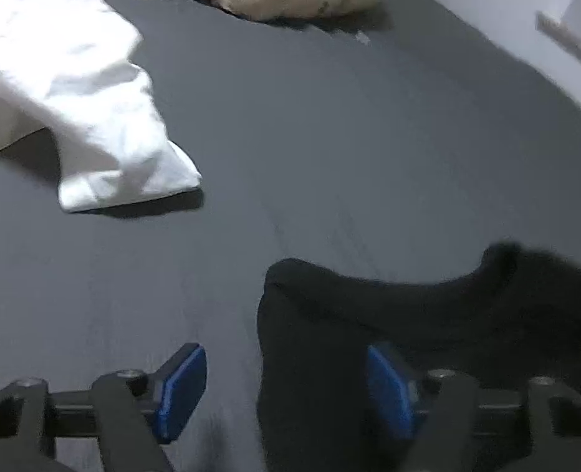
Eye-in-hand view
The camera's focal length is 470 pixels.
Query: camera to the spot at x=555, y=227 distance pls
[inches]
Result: Around 17.2 in.
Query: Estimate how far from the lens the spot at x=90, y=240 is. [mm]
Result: Around 246 mm.
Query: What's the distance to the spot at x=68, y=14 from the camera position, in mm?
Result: Around 260 mm.
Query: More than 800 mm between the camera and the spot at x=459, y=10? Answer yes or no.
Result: Yes.
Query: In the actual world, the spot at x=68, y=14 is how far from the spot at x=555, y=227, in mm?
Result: Around 486 mm.
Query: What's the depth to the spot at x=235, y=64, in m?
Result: Around 0.480 m.
